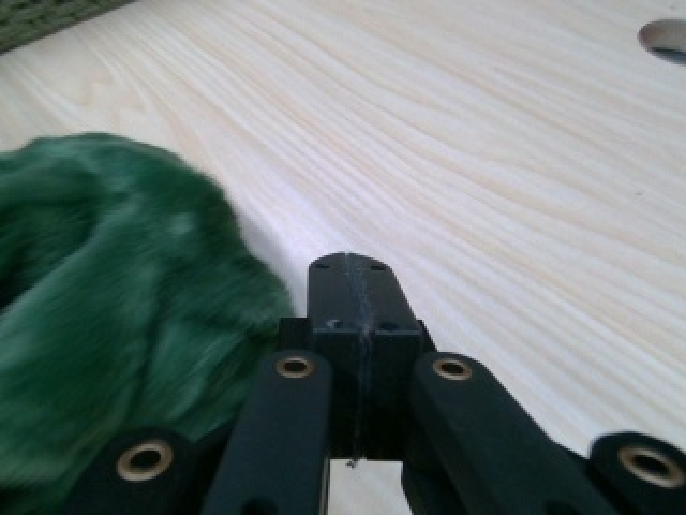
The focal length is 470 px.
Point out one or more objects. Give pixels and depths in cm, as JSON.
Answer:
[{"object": "plush", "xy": [28, 344], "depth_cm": 10.9}]

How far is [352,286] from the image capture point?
0.307 ft

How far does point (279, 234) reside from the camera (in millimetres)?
202

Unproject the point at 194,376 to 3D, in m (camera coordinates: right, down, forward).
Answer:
(-0.037, 0.029, 0.112)

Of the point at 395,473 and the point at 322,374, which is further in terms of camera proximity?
the point at 395,473

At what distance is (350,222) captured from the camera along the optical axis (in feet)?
0.678

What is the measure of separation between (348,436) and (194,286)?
0.077 metres

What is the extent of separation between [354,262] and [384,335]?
3.7 centimetres

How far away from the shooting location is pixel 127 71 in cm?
27.4

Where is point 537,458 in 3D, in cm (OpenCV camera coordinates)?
(2.1, 2.2, 5.4)

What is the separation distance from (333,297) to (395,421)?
0.080 ft

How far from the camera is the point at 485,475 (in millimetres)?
51

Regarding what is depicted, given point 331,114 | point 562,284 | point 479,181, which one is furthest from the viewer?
point 331,114

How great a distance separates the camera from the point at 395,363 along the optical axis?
0.254 feet

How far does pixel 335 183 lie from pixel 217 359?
0.122 metres

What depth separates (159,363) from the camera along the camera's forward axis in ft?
0.358

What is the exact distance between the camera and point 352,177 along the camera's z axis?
22.2 cm

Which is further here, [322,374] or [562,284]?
[562,284]
